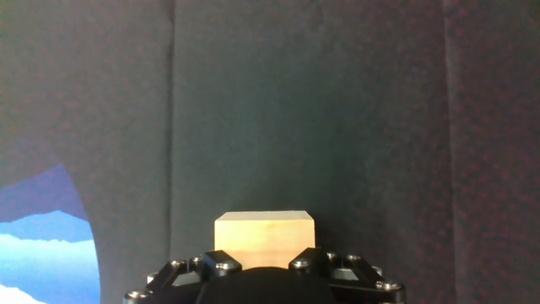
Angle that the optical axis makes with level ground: 85°
